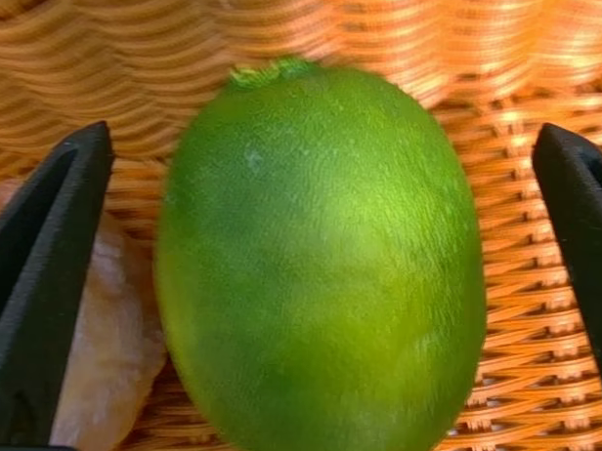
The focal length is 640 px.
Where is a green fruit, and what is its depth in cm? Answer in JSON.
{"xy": [323, 302], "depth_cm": 10.9}
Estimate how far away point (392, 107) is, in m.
0.12
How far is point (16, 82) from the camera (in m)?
0.15
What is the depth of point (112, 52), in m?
0.15
